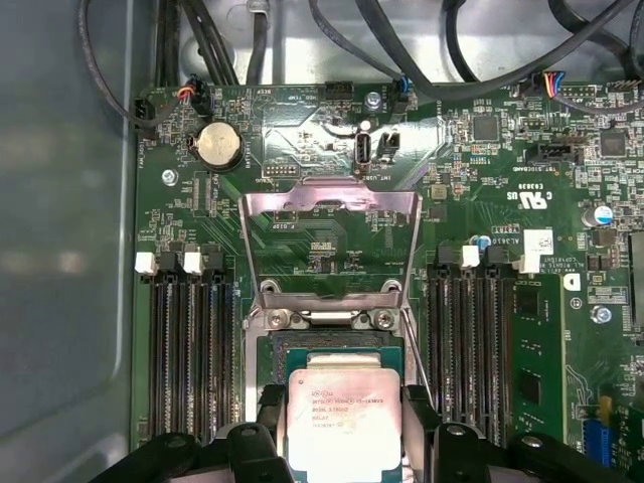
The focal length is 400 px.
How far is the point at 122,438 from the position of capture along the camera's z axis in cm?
17.5

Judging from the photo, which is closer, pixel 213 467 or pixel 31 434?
pixel 213 467

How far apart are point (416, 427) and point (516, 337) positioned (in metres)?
0.067

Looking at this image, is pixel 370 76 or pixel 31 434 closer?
pixel 31 434

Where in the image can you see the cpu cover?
(303, 201)

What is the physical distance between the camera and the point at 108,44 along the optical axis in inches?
6.52

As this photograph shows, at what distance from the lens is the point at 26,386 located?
121 mm

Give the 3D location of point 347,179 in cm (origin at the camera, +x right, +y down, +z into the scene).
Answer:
(1.3, -3.0, 17.9)

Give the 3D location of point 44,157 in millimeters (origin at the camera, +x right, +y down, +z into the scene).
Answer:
(-89, -29, 128)

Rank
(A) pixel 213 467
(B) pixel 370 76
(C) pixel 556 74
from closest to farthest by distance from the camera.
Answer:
(A) pixel 213 467 < (C) pixel 556 74 < (B) pixel 370 76

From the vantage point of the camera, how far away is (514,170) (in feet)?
0.596

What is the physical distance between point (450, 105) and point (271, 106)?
0.083 meters

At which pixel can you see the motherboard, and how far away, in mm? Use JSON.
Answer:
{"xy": [483, 201], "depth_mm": 181}

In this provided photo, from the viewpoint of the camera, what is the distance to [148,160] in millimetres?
186

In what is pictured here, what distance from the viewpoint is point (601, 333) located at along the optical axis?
6.92 inches

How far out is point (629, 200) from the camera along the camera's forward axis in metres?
0.179

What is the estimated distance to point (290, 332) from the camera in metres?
0.166

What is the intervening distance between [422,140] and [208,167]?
3.90 inches

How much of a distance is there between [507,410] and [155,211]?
179 millimetres
